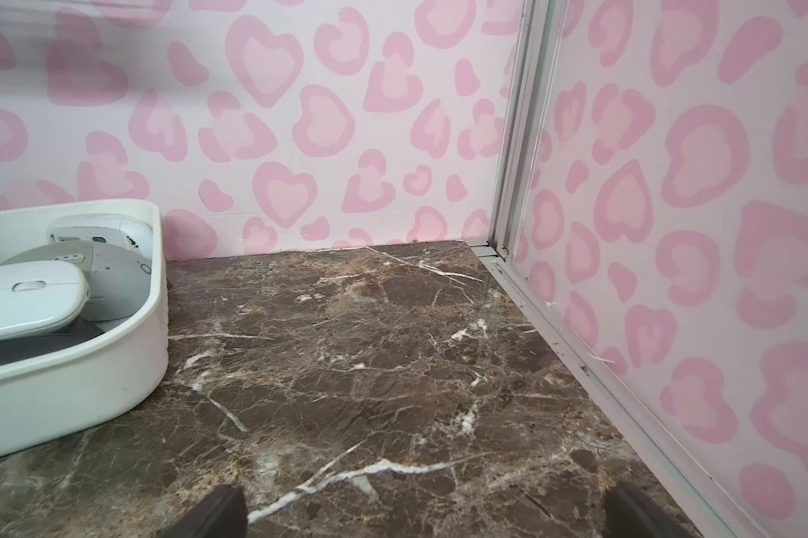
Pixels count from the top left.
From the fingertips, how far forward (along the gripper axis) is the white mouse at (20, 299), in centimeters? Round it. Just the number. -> 15
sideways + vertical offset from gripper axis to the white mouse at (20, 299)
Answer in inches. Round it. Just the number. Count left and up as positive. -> [10, -1]
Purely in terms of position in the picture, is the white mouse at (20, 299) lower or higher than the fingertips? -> higher
